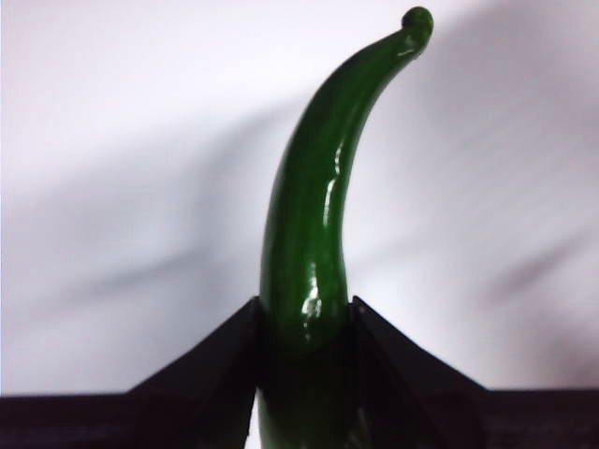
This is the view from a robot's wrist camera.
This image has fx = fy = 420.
line length point (431, 333) to the dark green cucumber at (314, 215) = 180mm
which farther the dark green cucumber at (314, 215) or point (372, 24) = point (372, 24)
front-most of point (255, 37), point (137, 379) = point (137, 379)
point (68, 412) depth value = 54mm
depth reading for point (431, 333) = 262mm
Distance (point (255, 37), point (372, 24)) = 78mm
measured distance point (400, 181) to point (68, 412) = 236mm
